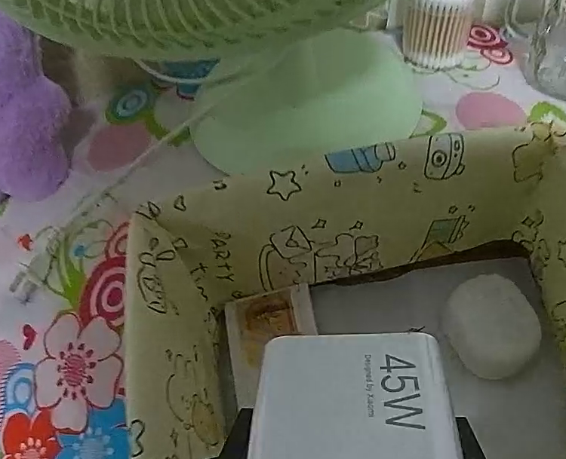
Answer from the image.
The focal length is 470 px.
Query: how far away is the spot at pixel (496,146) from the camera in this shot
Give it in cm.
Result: 17.8 centimeters.
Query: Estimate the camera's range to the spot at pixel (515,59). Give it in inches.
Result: Roughly 14.2 inches.
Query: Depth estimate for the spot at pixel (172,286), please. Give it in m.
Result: Roughly 0.192 meters.
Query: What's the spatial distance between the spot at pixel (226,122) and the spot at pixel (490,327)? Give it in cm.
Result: Approximately 22.6 centimeters.
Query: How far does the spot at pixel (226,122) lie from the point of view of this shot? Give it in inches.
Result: Roughly 12.9 inches.
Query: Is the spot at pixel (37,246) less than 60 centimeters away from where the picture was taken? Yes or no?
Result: Yes
